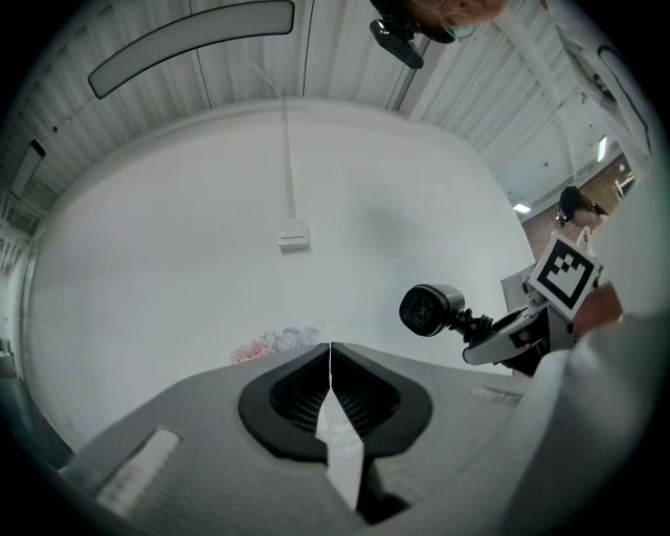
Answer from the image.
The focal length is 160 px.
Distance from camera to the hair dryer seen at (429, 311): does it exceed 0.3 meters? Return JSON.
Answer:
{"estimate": false}
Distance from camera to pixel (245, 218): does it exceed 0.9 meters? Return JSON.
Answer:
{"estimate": false}
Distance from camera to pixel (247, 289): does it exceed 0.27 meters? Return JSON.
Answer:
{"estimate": true}
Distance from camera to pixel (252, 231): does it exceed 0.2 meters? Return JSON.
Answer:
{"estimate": true}
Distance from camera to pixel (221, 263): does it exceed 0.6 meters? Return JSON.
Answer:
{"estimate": false}
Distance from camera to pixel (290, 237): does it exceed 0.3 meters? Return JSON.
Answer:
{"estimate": true}
